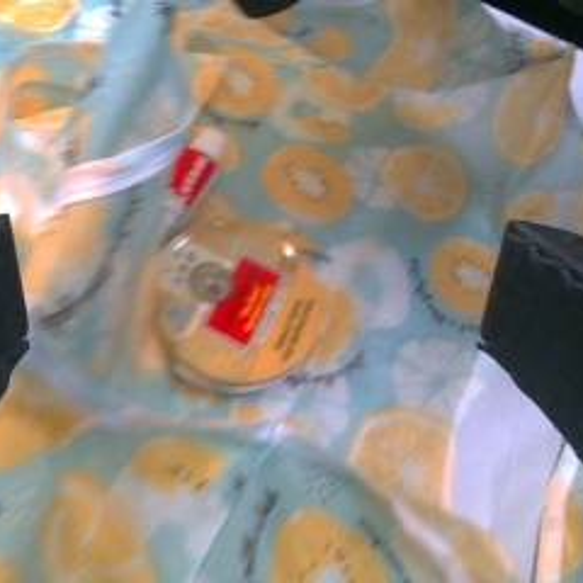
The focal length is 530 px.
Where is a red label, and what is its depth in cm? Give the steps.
Pixel: (239, 312)
Endpoints: (229, 294), (266, 312)
Size in the image = sqrt((266 - 229)^2 + (312 - 294)^2) = 41 px
Physical size: about 1.6 cm
Distance = focal length * physical size / size in the image = 530 * 1.6 / 41 = 20.7 cm
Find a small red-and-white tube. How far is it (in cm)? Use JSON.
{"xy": [193, 176], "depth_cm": 23.7}
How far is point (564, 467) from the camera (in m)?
0.227
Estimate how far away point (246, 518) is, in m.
0.158
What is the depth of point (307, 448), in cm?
19.7
